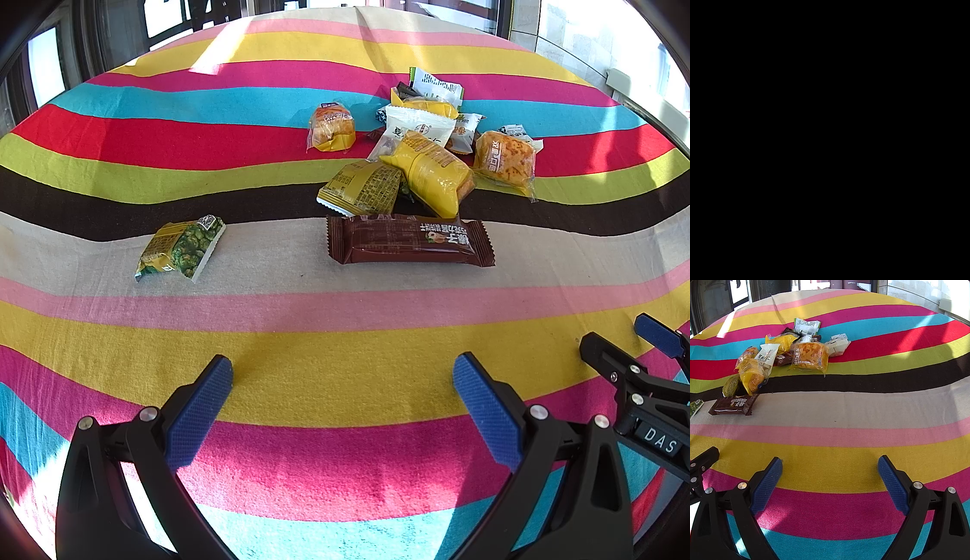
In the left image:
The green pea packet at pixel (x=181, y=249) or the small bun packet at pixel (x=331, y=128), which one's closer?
green pea packet
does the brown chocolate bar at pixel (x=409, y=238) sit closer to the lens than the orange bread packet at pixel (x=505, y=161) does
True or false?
true
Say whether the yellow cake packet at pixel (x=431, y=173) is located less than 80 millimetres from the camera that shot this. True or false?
false
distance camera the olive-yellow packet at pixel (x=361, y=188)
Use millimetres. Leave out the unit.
160
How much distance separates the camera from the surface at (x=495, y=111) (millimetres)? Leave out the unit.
248
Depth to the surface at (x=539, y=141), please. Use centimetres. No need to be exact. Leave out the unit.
19
